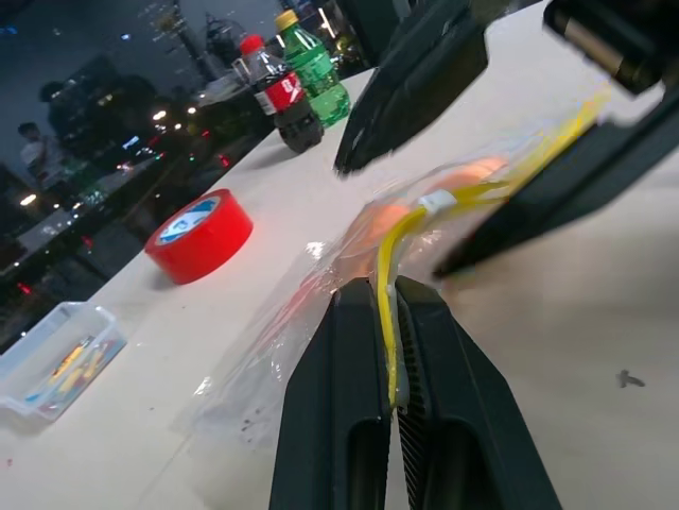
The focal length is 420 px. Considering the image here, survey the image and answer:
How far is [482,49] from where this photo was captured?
10.4 cm

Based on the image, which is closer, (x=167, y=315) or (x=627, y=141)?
(x=627, y=141)

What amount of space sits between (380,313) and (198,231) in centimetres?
36.9

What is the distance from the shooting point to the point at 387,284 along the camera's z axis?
0.088 metres

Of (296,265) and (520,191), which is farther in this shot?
(296,265)

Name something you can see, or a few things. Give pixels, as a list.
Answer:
- clear plastic bag (307,319)

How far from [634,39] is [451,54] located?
5.3cm

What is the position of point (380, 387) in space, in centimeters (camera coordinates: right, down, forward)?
(0.6, 1.9, 6.4)

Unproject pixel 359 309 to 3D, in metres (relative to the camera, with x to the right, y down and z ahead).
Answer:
(0.004, 0.009, 0.077)

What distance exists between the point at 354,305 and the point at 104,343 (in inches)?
15.00

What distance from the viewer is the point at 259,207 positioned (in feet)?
1.647

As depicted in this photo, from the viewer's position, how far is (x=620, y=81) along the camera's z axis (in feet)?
0.384

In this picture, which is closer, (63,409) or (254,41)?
(63,409)

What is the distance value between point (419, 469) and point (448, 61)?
0.288ft

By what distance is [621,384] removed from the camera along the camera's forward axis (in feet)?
0.469

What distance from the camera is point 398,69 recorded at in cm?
9.8

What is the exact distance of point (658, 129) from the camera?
104mm

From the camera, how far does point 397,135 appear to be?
0.344 ft
